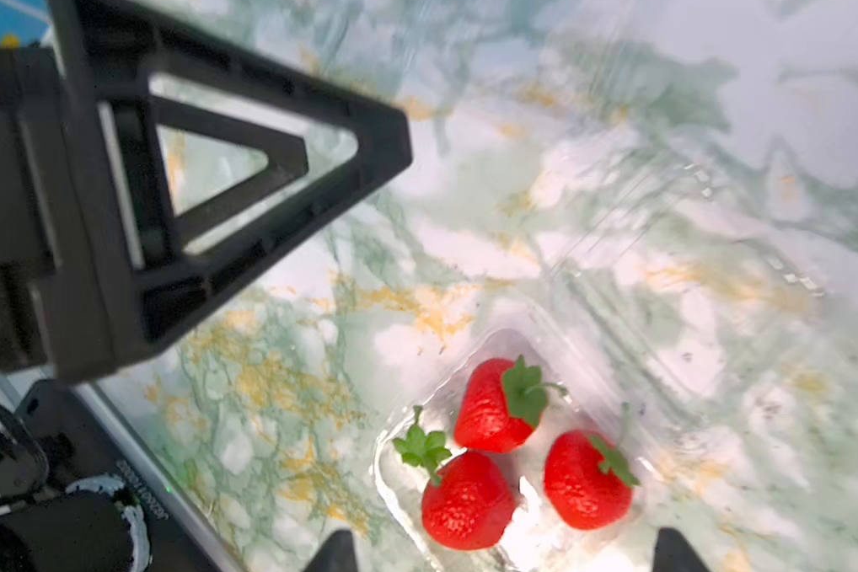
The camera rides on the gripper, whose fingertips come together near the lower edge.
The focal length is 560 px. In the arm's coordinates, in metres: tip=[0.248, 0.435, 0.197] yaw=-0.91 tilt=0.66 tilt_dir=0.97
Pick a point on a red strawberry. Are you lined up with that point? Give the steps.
Red strawberry: at (589, 479)
Spot straight below the gripper: (577, 415)
Error right in the picture ≈ 0.006 m
Error up in the picture ≈ -0.020 m
Picture right, in the arm's axes = (cos(yaw), sin(yaw)) = (cos(-0.91), sin(-0.91)) = (0.614, -0.790)
Picture up, in the arm's axes = (-sin(yaw), cos(yaw)) = (0.790, 0.614)
Move = error right × picture right + error up × picture up = 0.006 × (0.614, -0.790) + (-0.020) × (0.790, 0.614) = (-0.012, -0.017) m
Target = tip + move = (0.248, 0.435) + (-0.012, -0.017) = (0.236, 0.418) m
Distance to move = √((-0.012)² + (-0.017)²) = 0.021 m
Lined up (within 0.02 m)? 0.021 ≥ 0.02, so no
